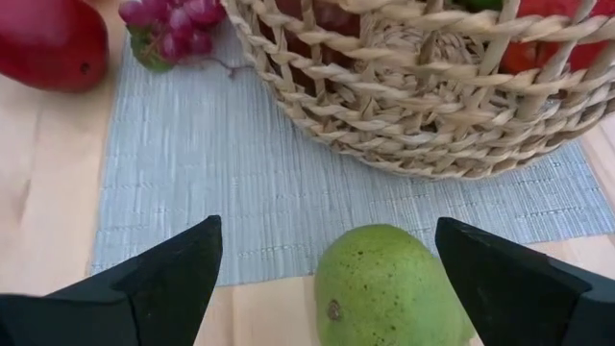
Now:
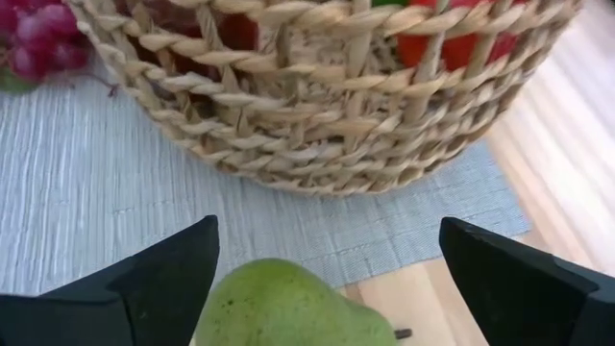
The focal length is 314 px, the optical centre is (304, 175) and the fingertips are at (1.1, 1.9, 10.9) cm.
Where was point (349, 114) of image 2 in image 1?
[468, 107]
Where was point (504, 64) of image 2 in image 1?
out of view
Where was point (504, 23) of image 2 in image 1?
out of view
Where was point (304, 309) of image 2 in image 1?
[422, 265]
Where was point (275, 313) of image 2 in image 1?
[401, 264]
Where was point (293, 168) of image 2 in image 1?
[402, 150]
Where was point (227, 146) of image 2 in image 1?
[345, 127]
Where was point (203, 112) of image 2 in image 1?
[332, 97]
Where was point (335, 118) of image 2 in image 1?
[454, 110]
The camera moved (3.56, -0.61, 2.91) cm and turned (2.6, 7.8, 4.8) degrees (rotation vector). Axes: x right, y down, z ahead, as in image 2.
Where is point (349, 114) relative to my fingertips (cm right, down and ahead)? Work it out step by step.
Match in image 1: (468, 107)
Lens distortion: small
With the camera's turn undone = (468, 107) rotated by (-2.6, -7.8, -4.8) degrees = (411, 114)
Parallax in x = 411 - 349 = 62 px
Pixels from centre = 411 - 304 = 107 px
Depth = (focal length * move right - pixels from centre * move ahead) / parallax = (314 * 3.56 - 107 * 2.91) / 62 = (1117.84 - 311.37) / 62 = 806.47 / 62 = 13.0 cm
Right of the camera = (x - centre x) * depth / focal length = (349 - 304) * 13.0 / 314 = 1.9 cm
Down from the camera = (y - centre y) * depth / focal length = (114 - 175) * 13.0 / 314 = -2.5 cm
From the fingertips = (right, down, depth) - fingertips = (1.9, -2.5, 13.0) - (1.1, 1.9, 10.9) = (0.8, -4.4, 2.1) cm
Is that point where the fingertips would close? no
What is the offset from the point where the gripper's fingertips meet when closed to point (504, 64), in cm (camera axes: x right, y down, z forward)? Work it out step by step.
Match in image 1: out of view, so can't triangulate
Depth ~ 12.7 cm
Right of the camera = (x - centre x) * depth / focal length = (504 - 304) * 12.7 / 314 = 8.1 cm
Down from the camera = (y - centre y) * depth / focal length = (64 - 175) * 12.7 / 314 = -4.5 cm
From the fingertips = (right, down, depth) - fingertips = (8.1, -4.5, 12.7) - (1.1, 1.9, 10.9) = (7.0, -6.4, 1.8) cm
Is that point where the fingertips would close? no
